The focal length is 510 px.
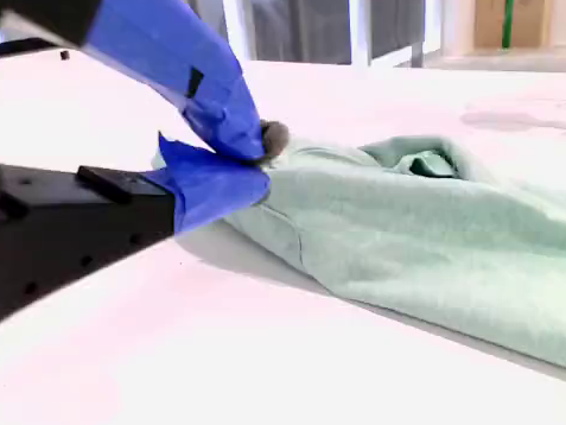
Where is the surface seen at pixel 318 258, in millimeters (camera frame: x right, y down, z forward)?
(13, 18, 180)

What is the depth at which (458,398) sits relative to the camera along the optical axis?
12.9cm

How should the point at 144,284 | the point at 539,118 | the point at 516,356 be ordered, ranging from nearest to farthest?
the point at 516,356, the point at 144,284, the point at 539,118

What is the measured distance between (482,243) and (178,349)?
0.10m

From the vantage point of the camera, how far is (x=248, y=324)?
0.17 m

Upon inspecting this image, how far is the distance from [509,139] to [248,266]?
195 mm

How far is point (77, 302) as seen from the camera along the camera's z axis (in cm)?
19.2

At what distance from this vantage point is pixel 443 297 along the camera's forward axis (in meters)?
0.15

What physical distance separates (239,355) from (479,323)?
0.228 ft

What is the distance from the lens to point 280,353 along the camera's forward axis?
15.2 centimetres

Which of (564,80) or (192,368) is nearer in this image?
(192,368)

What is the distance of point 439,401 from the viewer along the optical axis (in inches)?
5.07

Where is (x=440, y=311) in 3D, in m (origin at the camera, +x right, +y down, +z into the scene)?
(0.046, 0.032, 0.150)

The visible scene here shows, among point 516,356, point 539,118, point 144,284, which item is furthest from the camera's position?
point 539,118

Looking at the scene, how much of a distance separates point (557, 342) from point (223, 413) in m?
0.09

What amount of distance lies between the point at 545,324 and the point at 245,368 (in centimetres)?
8.3

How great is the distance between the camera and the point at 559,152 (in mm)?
270

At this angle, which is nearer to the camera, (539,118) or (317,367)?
(317,367)

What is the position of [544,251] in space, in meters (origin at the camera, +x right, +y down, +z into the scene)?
(0.082, 0.013, 0.159)

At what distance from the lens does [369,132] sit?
34.9 centimetres

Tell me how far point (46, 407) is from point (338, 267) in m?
0.09

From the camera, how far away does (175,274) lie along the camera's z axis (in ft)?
0.66

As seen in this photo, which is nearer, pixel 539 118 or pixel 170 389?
pixel 170 389
